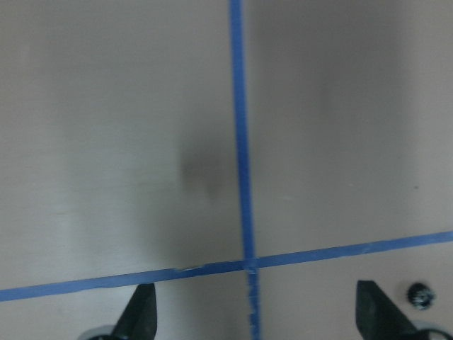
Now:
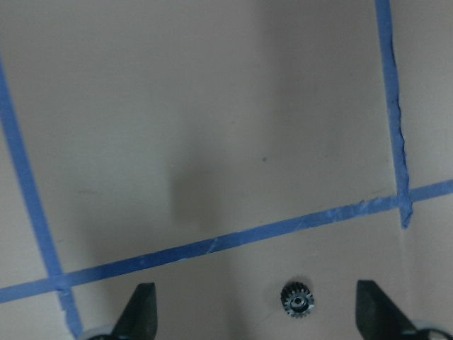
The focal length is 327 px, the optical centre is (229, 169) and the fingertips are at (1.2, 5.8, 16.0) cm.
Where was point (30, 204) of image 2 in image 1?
[243, 203]
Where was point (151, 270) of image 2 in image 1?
[317, 262]
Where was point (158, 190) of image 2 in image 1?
[334, 205]
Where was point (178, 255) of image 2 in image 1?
[340, 252]
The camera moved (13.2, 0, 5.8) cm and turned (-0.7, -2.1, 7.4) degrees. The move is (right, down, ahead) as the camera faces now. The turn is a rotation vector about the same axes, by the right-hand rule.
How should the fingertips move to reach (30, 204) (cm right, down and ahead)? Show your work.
In image 1: (243, 203)
Lens distortion: small
Without the rotation = (243, 203) rotated by (0.7, 2.1, -7.4) degrees = (259, 196)
Shift in x = 259 - 30 = 229 px
Pixels from centre = 259 - 229 = 30 px
Depth = (focal length · move right - pixels from centre · move ahead) / shift = (327 · 13.2 - 30 · 5.8) / 229 = (4316.4 - 174) / 229 = 4142.4 / 229 = 18.1 cm
Right of the camera = (x - centre x) · depth / focal length = (30 - 229) · 18.1 / 327 = -11.0 cm
Down from the camera = (y - centre y) · depth / focal length = (204 - 169) · 18.1 / 327 = 1.9 cm
From the fingertips = (right, down, depth) - fingertips = (-11.0, 1.9, 18.1) - (1.2, 5.8, 16.0) = (-12.2, -3.9, 2.1) cm
Between the fingers? no
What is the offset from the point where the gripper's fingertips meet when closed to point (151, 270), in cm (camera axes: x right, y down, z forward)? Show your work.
In image 1: (317, 262)
Lens distortion: small
Without the rotation = (317, 262) rotated by (0.7, 2.1, -7.4) degrees = (341, 246)
Shift in x = 341 - 151 = 190 px
Pixels from centre = 341 - 229 = 112 px
Depth = (focal length · move right - pixels from centre · move ahead) / shift = (327 · 13.2 - 112 · 5.8) / 190 = (4316.4 - 649.6) / 190 = 3666.8 / 190 = 19.3 cm
Right of the camera = (x - centre x) · depth / focal length = (151 - 229) · 19.3 / 327 = -4.6 cm
Down from the camera = (y - centre y) · depth / focal length = (270 - 169) · 19.3 / 327 = 6.0 cm
From the fingertips = (right, down, depth) - fingertips = (-4.6, 6.0, 19.3) - (1.2, 5.8, 16.0) = (-5.8, 0.2, 3.3) cm
Between the fingers? no
